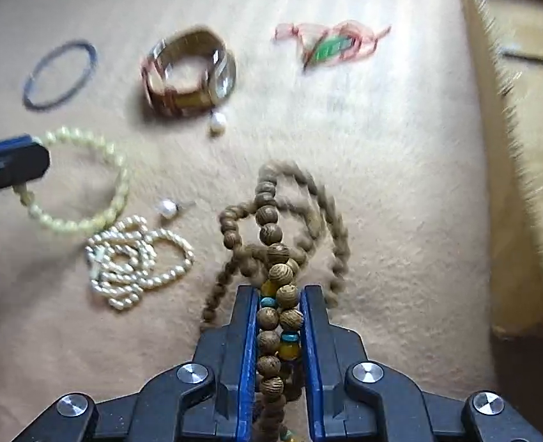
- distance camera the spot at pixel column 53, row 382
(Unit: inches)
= 6.8
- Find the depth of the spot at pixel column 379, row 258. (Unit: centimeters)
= 17.2
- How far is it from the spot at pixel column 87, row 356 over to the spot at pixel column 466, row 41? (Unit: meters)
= 0.289
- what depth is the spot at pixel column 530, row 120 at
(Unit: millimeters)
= 179
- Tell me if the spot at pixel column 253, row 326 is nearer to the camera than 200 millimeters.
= Yes
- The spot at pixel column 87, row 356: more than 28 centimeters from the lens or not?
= No
